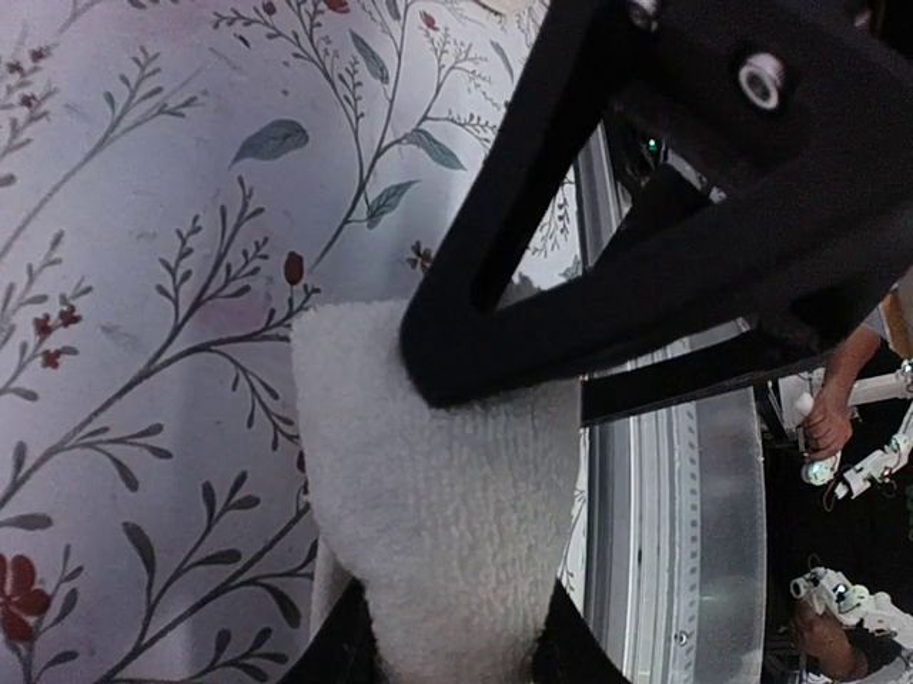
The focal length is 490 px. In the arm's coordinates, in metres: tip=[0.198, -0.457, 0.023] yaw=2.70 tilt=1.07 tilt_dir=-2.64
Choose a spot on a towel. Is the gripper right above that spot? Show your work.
Towel: pixel (442, 506)
Where the gripper would land: (385, 569)
Error right in the picture ≈ -0.026 m (measured parallel to the ground, though from here the point appears right of the landing spot)
Error up in the picture ≈ 0.016 m
Picture right, in the arm's axes = (cos(yaw), sin(yaw)) = (cos(2.70), sin(2.70)) = (-0.904, 0.427)
Picture up, in the arm's axes = (-sin(yaw), cos(yaw)) = (-0.427, -0.904)
Move = error right × picture right + error up × picture up = -0.026 × (-0.904, 0.427) + 0.016 × (-0.427, -0.904) = (0.017, -0.026) m
New position = tip + move = (0.198, -0.457) + (0.017, -0.026) = (0.215, -0.483) m
Length of the move = √(0.017² + (-0.026)²) = 0.031 m
Lined up (within 0.02 m)? 0.031 ≥ 0.02, so no
